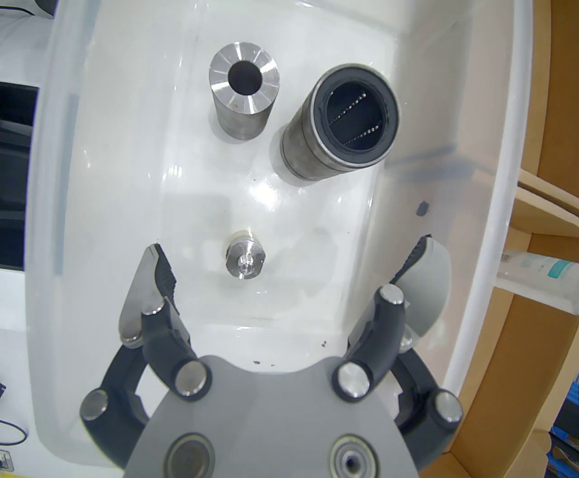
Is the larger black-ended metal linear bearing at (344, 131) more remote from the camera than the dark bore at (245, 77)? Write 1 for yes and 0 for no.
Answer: 1
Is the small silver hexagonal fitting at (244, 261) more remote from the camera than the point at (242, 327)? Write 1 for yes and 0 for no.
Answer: 0
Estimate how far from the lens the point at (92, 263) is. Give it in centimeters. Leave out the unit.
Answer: 15.6
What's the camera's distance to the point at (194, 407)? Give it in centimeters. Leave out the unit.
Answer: 5.1
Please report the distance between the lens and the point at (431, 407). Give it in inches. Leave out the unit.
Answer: 2.5
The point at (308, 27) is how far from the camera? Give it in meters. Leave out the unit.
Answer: 0.161
